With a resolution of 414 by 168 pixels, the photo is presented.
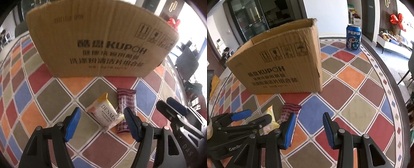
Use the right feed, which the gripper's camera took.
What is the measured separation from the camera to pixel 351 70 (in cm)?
23.9

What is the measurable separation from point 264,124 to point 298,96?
4.40 inches

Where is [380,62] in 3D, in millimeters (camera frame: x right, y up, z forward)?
(268, 90, 243)

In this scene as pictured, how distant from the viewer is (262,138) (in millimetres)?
62

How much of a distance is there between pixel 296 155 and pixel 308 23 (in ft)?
1.039

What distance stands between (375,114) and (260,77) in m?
0.276

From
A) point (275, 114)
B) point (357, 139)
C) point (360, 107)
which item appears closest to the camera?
point (357, 139)

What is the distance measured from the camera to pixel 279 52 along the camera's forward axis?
0.120m

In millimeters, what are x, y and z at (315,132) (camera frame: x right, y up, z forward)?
(11, -95, 149)

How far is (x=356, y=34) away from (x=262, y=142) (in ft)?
1.241

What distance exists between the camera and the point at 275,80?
177 mm

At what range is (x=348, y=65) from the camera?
0.255m

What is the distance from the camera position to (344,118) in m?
0.157

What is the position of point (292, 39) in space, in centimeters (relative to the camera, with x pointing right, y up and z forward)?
(-2.4, 6.1, 10.4)

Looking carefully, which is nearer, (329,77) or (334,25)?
(329,77)

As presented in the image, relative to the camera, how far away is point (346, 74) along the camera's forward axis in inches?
9.06

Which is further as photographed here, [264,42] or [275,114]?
[275,114]

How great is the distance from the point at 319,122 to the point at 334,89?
0.287 feet

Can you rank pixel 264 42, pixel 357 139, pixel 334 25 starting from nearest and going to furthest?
pixel 357 139, pixel 264 42, pixel 334 25

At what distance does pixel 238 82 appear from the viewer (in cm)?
33.5

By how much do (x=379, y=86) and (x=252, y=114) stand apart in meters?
0.378

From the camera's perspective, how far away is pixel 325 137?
13.9 cm

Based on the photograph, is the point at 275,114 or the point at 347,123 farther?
the point at 275,114
